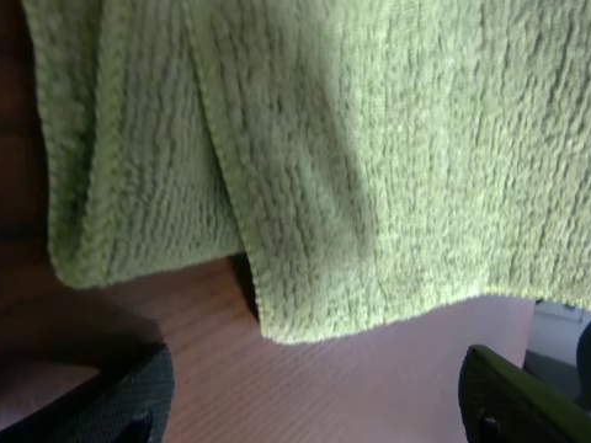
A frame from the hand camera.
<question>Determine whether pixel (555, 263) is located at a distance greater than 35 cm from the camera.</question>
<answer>No</answer>
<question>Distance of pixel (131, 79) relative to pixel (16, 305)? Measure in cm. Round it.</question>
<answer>5 cm</answer>
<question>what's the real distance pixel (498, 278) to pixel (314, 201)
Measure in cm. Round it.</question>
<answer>9 cm</answer>
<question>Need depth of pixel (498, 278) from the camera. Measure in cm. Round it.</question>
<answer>15 cm</answer>
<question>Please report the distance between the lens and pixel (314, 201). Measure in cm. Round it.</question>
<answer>10 cm</answer>
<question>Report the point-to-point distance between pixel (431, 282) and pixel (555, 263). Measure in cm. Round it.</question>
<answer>5 cm</answer>
